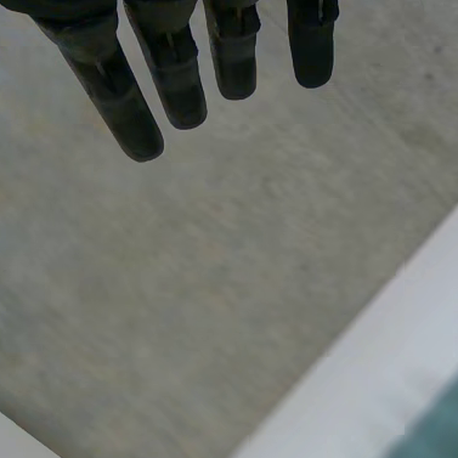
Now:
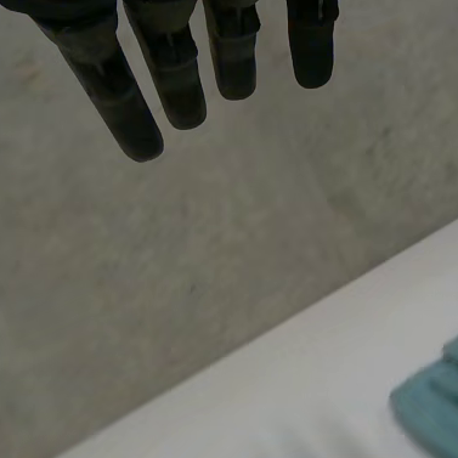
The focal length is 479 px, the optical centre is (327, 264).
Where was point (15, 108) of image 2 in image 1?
[92, 150]
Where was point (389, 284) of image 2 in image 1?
out of view
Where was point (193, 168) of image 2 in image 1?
[265, 150]
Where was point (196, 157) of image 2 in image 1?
[264, 139]
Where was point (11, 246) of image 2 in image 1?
[131, 277]
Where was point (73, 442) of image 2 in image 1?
[242, 439]
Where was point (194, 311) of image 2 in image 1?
[311, 287]
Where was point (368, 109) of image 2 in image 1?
[414, 33]
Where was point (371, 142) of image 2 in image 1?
[426, 66]
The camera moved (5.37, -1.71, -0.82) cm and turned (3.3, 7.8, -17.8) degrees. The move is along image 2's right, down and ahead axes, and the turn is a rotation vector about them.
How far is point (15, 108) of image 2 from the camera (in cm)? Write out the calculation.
Same point in image 1: (92, 150)
Lens distortion: too large to triangulate
Estimated depth ≈ 53.6 cm
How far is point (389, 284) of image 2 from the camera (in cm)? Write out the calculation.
Same point in image 1: out of view, so can't triangulate
Estimated depth ≈ 60.8 cm
